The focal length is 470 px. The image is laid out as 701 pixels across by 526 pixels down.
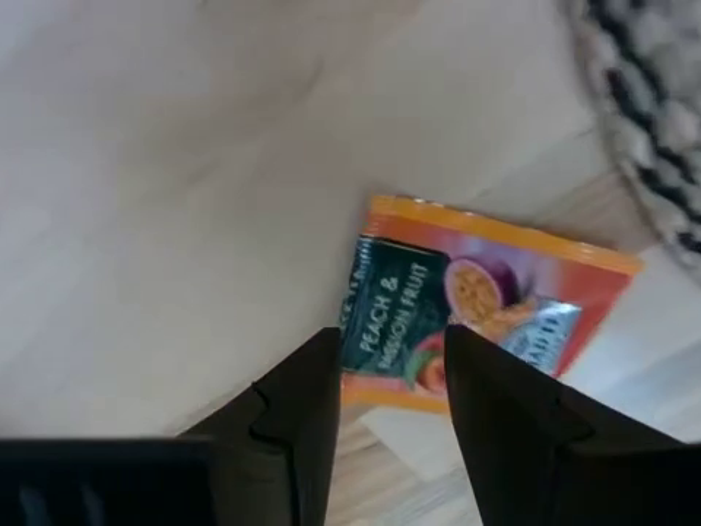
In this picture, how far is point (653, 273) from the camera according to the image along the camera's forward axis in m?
0.136

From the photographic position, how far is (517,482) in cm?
6.9

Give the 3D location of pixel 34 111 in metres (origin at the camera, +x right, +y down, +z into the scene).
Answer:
(-0.070, -0.033, 0.104)

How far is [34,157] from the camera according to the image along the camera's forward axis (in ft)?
0.358

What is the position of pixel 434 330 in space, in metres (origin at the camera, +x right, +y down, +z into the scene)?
(0.024, 0.019, 0.134)

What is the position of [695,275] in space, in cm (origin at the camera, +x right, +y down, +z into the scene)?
(10.1, 0.4, 13.7)

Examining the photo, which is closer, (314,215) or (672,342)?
(314,215)

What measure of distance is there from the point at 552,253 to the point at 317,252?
2.47 inches

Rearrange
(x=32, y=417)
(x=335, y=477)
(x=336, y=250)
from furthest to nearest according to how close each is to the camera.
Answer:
(x=335, y=477) → (x=32, y=417) → (x=336, y=250)

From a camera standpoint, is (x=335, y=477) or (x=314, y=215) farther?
(x=335, y=477)

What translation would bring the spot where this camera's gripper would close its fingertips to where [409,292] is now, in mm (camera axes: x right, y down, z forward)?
(5, -12, 19)

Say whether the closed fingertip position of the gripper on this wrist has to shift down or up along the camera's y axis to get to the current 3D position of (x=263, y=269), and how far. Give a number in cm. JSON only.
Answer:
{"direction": "up", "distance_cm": 1.8}

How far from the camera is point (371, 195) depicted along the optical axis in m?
0.119

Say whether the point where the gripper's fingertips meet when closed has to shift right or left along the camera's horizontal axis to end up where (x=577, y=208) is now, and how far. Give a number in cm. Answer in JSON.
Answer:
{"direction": "right", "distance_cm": 4.9}

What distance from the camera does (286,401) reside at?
70mm

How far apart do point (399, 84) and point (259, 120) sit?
3.3 cm

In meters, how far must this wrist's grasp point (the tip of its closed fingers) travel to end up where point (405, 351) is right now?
0.028

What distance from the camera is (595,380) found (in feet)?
0.506

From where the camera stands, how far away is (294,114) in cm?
10.8

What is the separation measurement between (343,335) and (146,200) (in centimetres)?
6.2

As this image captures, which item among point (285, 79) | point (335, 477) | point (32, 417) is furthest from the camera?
point (335, 477)

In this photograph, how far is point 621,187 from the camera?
0.122m

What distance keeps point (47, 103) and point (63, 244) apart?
35mm

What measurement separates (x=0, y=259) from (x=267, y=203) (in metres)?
0.071

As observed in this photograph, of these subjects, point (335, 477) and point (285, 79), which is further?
point (335, 477)

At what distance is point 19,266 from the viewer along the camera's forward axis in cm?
12.2

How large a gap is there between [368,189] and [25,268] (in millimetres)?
91
